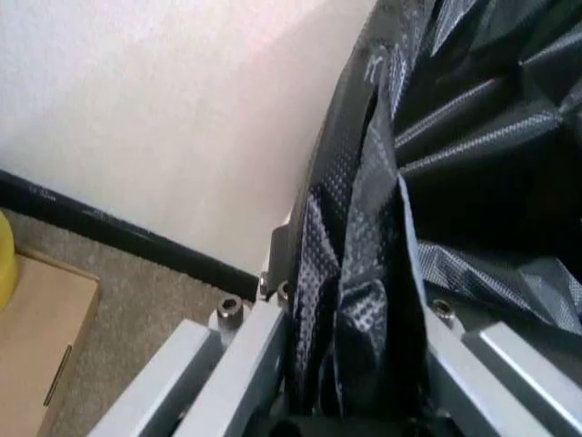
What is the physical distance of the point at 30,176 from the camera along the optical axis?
1.272 feet

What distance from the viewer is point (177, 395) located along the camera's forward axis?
66 millimetres

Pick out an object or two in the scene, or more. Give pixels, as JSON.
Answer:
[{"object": "garbage bag", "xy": [364, 274]}]

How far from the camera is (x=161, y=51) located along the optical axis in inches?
12.15

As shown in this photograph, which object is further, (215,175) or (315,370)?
(215,175)

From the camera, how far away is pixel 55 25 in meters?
0.28

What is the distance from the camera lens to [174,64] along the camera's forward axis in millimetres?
316

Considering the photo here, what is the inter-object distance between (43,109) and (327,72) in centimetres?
32.4

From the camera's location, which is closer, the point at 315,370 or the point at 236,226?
the point at 315,370

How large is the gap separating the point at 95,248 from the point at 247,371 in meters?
0.47

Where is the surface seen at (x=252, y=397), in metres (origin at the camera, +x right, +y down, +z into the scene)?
(-0.008, 0.030, 0.066)

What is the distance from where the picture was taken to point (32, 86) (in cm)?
31.6

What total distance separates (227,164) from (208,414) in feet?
1.14

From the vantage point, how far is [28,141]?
355 mm

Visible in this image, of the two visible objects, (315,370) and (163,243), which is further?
(163,243)

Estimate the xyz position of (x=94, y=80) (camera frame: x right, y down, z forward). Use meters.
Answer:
(-0.212, -0.115, 0.320)

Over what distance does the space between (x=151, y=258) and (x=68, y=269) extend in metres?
0.12

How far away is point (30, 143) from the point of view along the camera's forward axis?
0.36 meters
